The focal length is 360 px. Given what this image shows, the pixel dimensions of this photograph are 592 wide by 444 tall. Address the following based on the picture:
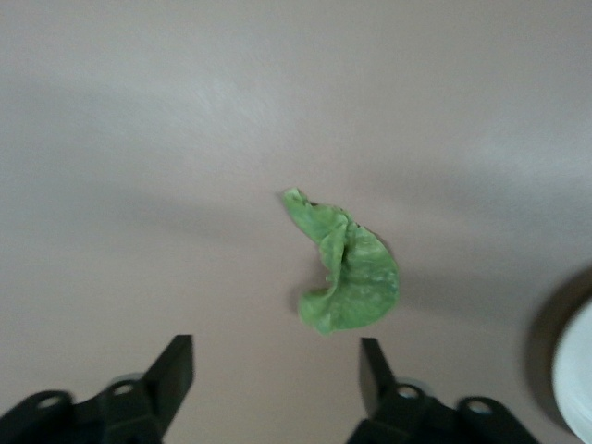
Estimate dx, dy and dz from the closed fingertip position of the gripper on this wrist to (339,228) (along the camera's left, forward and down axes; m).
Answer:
(-0.047, 0.157, -0.060)

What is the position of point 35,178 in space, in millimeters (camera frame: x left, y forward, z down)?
(264, 357, -48)

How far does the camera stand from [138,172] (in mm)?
343

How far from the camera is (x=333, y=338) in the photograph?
0.358 m

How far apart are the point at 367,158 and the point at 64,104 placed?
29.0 centimetres

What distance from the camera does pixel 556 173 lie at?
302mm

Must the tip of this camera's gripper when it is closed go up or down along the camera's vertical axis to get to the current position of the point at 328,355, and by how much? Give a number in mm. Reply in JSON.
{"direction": "down", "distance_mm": 69}

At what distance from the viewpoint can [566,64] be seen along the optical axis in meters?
0.284

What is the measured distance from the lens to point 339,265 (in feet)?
1.095

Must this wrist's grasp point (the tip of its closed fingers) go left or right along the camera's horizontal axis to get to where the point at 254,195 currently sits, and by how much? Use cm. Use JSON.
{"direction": "left", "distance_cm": 3.1}

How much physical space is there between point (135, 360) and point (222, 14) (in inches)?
14.06

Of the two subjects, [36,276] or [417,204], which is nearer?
[417,204]

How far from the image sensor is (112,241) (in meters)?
0.362

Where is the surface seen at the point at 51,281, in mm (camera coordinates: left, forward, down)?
(265, 380, 60)

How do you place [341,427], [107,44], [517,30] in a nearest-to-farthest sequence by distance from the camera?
1. [517,30]
2. [107,44]
3. [341,427]

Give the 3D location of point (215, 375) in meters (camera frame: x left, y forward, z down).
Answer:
(0.089, 0.381, 0.159)

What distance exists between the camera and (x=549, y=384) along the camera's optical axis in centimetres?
34.2

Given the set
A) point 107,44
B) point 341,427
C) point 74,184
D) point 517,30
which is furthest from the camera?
point 341,427

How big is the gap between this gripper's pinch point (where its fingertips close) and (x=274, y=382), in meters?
0.235

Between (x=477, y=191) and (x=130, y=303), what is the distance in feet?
1.171

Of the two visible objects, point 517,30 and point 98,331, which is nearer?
point 517,30

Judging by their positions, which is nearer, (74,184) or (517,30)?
(517,30)

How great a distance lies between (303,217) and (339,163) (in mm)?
59

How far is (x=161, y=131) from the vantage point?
1.091 ft

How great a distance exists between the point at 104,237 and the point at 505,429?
0.370 meters

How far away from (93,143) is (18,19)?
12.4 cm

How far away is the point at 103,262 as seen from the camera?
0.368 meters
